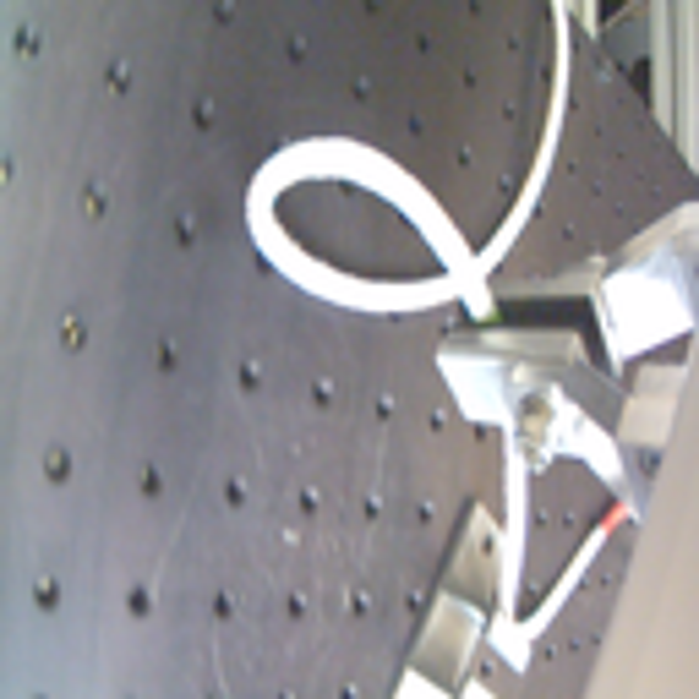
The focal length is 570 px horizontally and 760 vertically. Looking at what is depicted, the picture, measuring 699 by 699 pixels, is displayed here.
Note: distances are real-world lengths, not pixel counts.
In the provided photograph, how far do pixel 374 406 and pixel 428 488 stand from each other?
0.113ft

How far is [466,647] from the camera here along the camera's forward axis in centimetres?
20.9

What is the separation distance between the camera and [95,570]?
0.431ft

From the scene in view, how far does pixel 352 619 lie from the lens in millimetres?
180

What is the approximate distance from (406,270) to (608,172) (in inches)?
6.09

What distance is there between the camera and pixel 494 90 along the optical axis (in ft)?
0.713

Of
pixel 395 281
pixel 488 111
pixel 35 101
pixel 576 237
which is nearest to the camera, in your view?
pixel 35 101

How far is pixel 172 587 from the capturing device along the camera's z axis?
14.4 centimetres

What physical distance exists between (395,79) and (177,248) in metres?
0.089

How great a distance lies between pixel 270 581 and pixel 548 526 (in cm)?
14.2

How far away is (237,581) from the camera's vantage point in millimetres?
155

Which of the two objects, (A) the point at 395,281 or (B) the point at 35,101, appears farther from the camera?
(A) the point at 395,281

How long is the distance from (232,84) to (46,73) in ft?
0.167

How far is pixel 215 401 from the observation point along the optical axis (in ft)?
0.496

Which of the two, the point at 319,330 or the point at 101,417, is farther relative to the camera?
the point at 319,330

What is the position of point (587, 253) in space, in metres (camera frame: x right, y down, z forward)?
(0.118, -0.035, 0.262)

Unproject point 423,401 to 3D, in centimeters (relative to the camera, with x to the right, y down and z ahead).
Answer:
(2.7, 1.4, 19.6)

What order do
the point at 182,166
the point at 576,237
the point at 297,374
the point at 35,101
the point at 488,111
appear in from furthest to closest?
the point at 576,237 → the point at 488,111 → the point at 297,374 → the point at 182,166 → the point at 35,101

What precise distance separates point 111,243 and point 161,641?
80 mm

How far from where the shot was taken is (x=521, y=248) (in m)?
0.229

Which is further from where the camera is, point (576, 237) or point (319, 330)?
point (576, 237)

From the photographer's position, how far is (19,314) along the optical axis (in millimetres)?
120

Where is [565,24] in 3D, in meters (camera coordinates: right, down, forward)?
(0.105, -0.116, 0.245)
